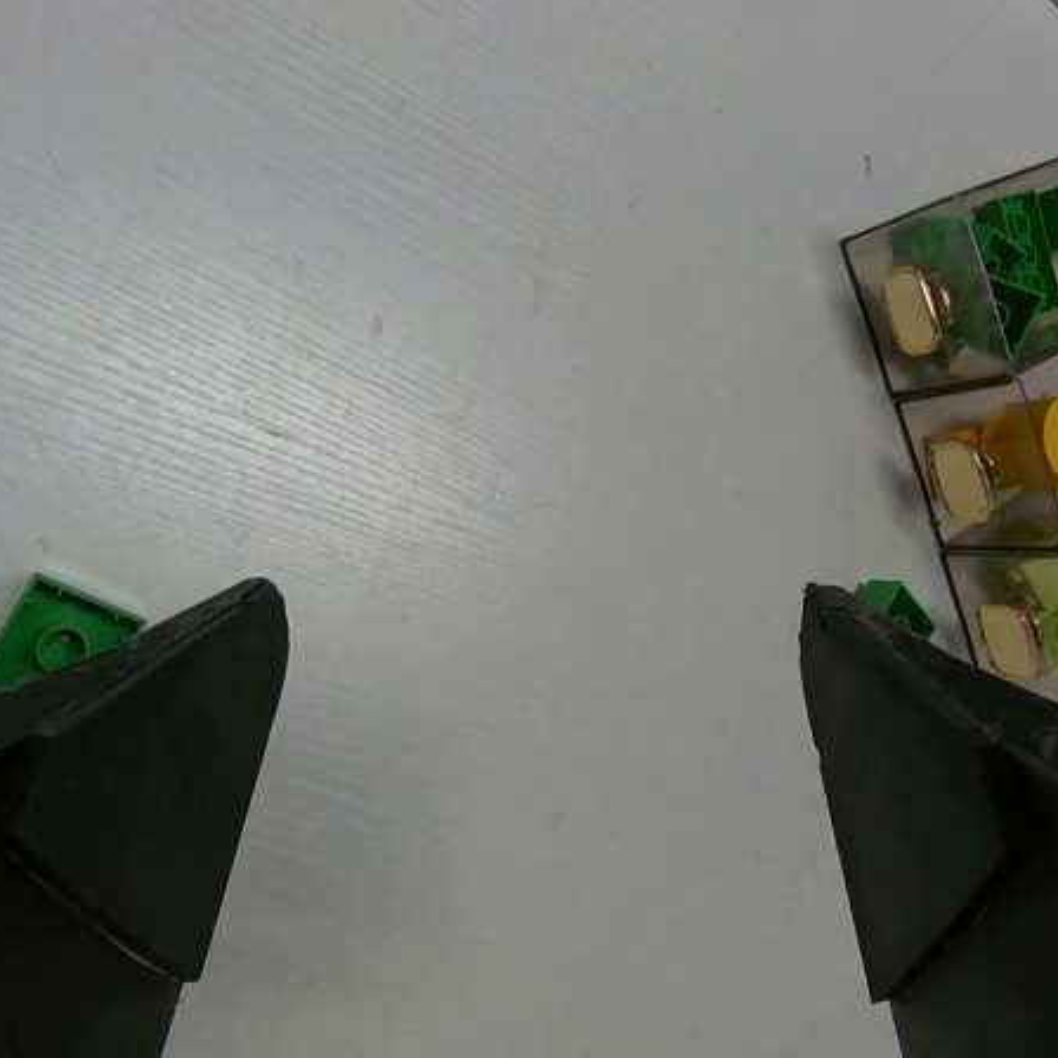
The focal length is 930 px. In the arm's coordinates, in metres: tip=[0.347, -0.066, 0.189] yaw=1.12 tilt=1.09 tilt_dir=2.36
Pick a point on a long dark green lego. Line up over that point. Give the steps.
Long dark green lego: pixel (57, 622)
Where the gripper would land: (275, 601)
Error right in the image ≈ -0.063 m
Error up in the image ≈ -0.006 m
Image right, in the arm's axes = (cos(yaw), sin(yaw)) = (cos(1.12), sin(1.12)) = (0.436, 0.900)
Image up, in the arm's axes = (-sin(yaw), cos(yaw)) = (-0.900, 0.436)
Move = error right × image right + error up × image up = -0.063 × (0.436, 0.900) + (-0.006) × (-0.900, 0.436) = (-0.022, -0.059) m
New position = tip + move = (0.347, -0.066) + (-0.022, -0.059) = (0.325, -0.125) m
Length of the move = √((-0.022)² + (-0.059)²) = 0.063 m
Already lined up (within 0.02 m)? 0.063 ≥ 0.02, so no
